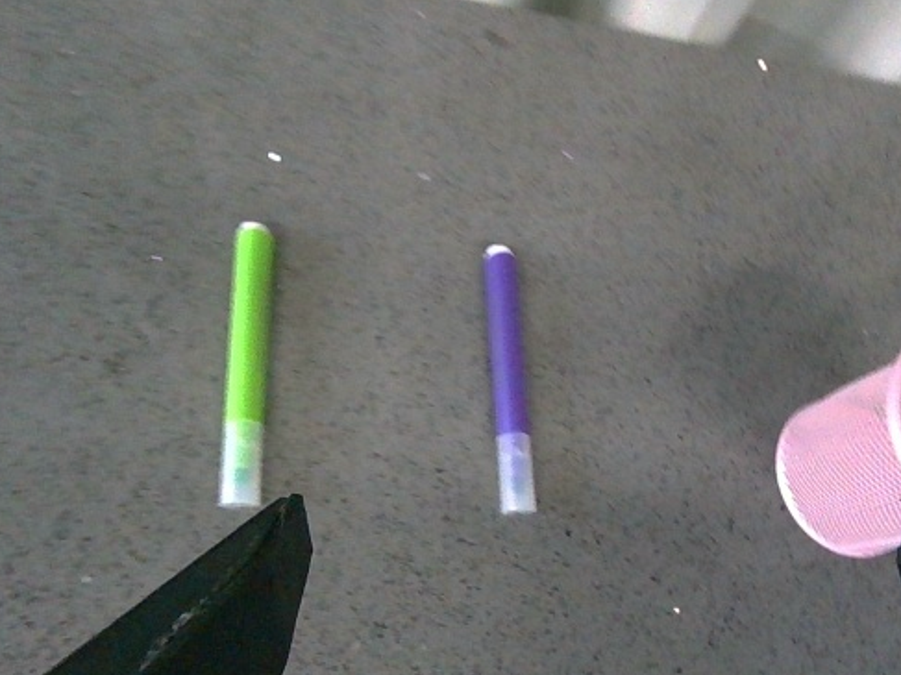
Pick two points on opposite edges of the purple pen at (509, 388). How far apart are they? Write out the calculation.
True size: about 13.3 cm
Edge pixels: (499, 244), (518, 512)
Apparent size = sqrt((518 - 499)^2 + (512 - 244)^2) = 269 px
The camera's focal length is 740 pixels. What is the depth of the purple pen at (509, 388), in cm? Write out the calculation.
Depth = focal length * true size / apparent size = 740 * 13.3 / 269 = 36.6 cm
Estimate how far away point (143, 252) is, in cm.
34.7
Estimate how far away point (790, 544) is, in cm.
36.5
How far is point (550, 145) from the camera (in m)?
0.422
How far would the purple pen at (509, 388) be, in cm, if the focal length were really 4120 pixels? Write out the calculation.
Depth = focal length * true size / apparent size = 4120 * 13.3 / 269 = 203.7 cm
